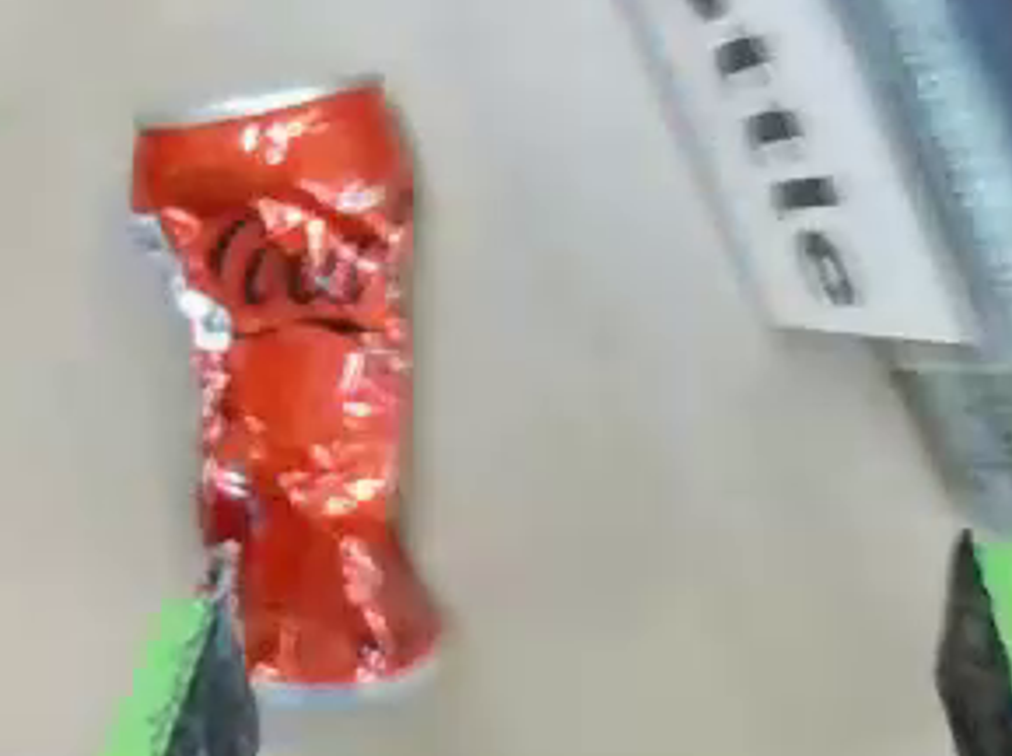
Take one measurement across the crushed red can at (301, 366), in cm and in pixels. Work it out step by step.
Real span ≈ 12.3 cm
Edges: (257, 101), (354, 687)
Span in pixels = √((354 − 257)² + (687 − 101)²) = 594 px
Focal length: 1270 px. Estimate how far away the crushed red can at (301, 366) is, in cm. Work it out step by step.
Depth = focal length × real span / span in pixels = 1270 × 12.3 / 594 = 26.3 cm
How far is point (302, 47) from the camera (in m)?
0.28
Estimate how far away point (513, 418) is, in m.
0.28
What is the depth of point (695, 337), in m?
0.27
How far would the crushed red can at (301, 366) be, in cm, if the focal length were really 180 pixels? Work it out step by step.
Depth = focal length × real span / span in pixels = 180 × 12.3 / 594 = 3.7 cm
